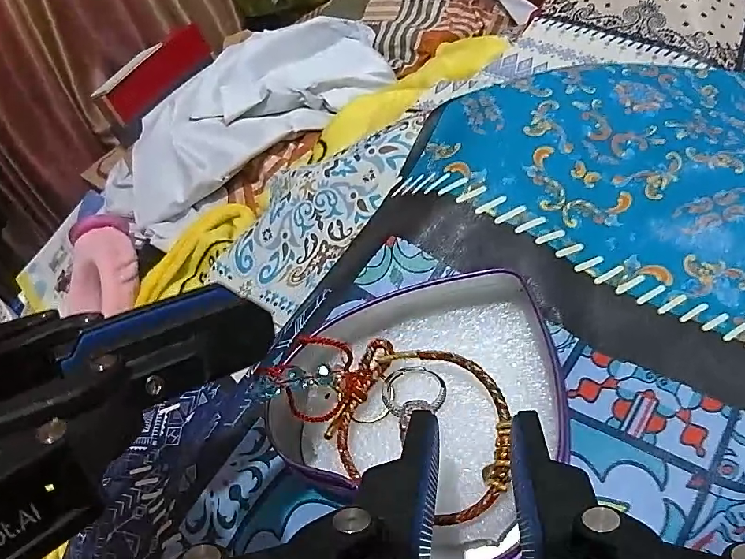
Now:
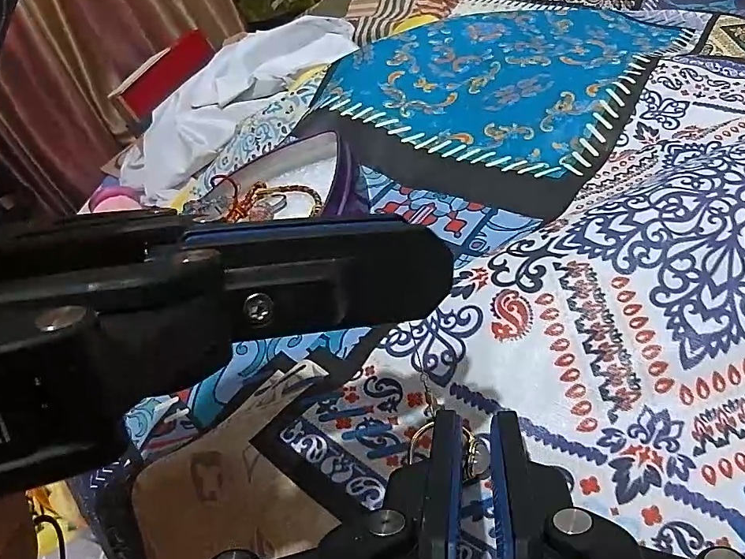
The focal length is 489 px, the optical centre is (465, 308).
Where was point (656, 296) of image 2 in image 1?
out of view
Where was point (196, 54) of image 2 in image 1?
[192, 53]
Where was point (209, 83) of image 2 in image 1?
[210, 90]
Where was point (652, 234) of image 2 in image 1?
out of view
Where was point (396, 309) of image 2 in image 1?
moved
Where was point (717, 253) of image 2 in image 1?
out of view
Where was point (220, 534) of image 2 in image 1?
out of view
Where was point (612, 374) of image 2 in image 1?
out of view
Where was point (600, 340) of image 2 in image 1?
out of view
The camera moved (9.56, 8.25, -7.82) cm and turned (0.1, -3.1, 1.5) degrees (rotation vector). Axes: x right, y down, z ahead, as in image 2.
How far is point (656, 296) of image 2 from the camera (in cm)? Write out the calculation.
Match in image 1: out of view, so can't triangulate
Depth ≈ 14.0 cm
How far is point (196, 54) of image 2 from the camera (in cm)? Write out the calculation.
Match in image 1: (192, 53)
Lens distortion: too large to triangulate
Depth ≈ 97.7 cm
